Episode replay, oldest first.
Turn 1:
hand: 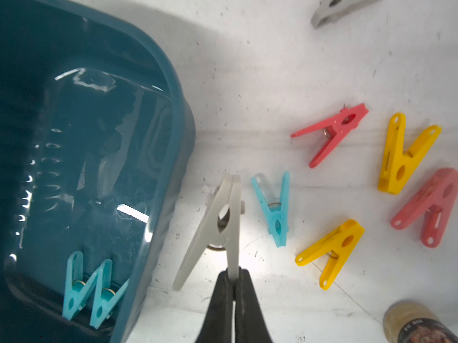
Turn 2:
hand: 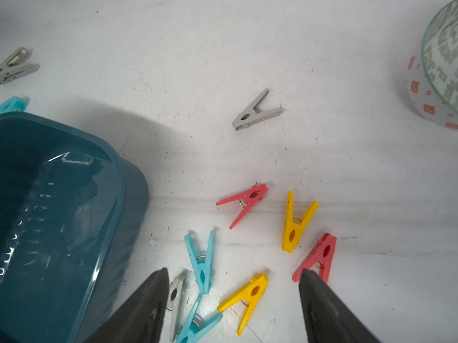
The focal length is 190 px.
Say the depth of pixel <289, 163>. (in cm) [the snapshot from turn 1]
About 15.9 centimeters
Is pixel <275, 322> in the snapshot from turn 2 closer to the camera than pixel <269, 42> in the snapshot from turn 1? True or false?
False
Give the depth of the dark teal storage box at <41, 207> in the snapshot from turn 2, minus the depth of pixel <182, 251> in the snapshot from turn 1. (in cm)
5.6 centimeters
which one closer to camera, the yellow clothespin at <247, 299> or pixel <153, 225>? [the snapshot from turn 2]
The yellow clothespin at <247, 299>
